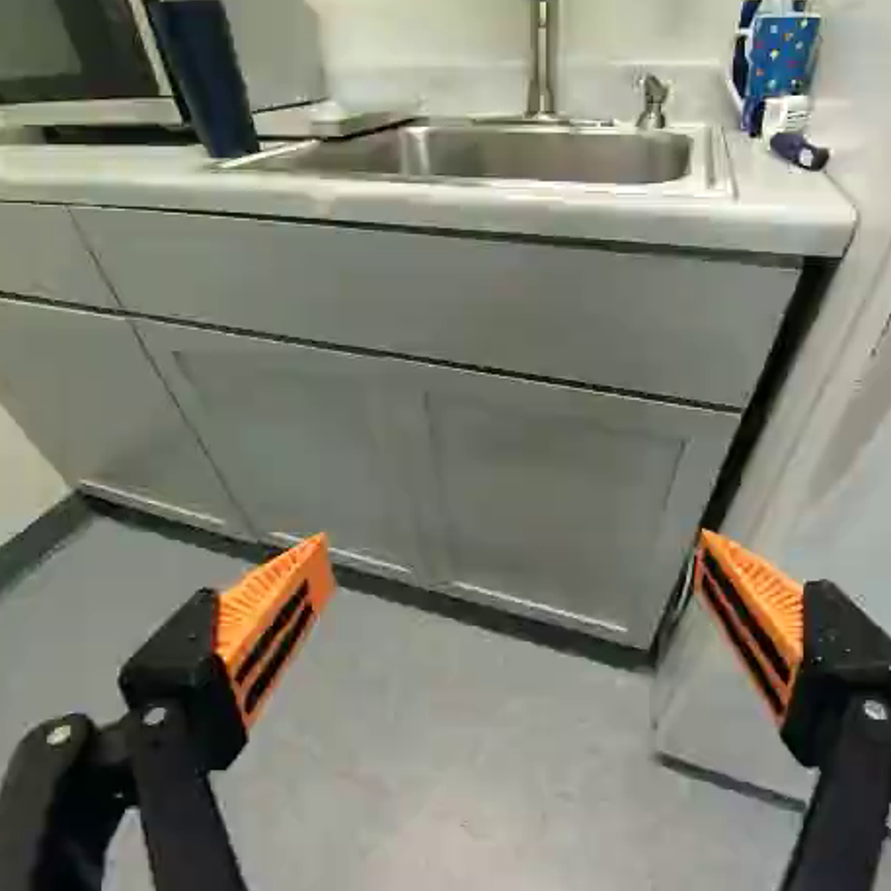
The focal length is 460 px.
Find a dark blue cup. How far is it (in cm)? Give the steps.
Location: (203, 75)
Endpoints: (173, 81), (239, 64)
Apparent size = √((239 - 173)² + (81 - 64)²) = 68 px
Actual size ≈ 8.4 cm
Distance = focal length × actual size / apparent size = 460 × 8.4 / 68 = 56.8 cm
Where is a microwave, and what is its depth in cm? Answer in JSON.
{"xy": [38, 32], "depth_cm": 64.6}
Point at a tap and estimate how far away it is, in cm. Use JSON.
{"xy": [542, 43], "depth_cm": 76.9}
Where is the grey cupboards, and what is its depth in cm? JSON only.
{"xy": [542, 484], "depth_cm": 66.9}
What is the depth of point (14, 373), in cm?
92.8
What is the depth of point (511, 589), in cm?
85.9
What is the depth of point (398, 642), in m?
0.901
